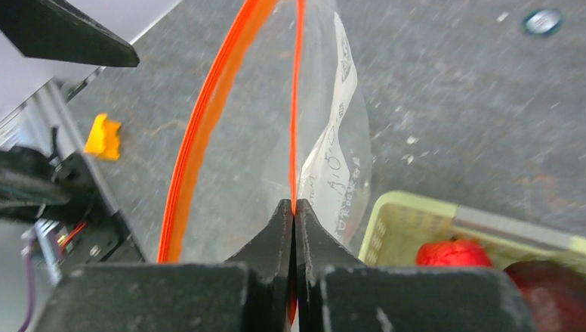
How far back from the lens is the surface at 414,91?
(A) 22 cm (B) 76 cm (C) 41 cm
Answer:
(C) 41 cm
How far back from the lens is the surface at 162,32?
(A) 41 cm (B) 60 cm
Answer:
(B) 60 cm
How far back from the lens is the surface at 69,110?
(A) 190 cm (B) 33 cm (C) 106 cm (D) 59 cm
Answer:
(D) 59 cm
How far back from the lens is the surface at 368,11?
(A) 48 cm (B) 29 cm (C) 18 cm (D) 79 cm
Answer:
(A) 48 cm
